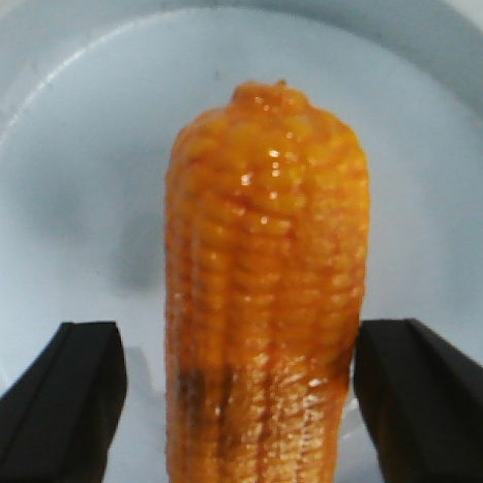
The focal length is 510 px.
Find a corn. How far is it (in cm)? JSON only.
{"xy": [266, 276], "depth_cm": 9.3}
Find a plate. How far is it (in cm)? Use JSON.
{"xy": [55, 193], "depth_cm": 14.7}
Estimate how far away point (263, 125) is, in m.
0.09
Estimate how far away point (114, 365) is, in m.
0.10
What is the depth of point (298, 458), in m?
0.11
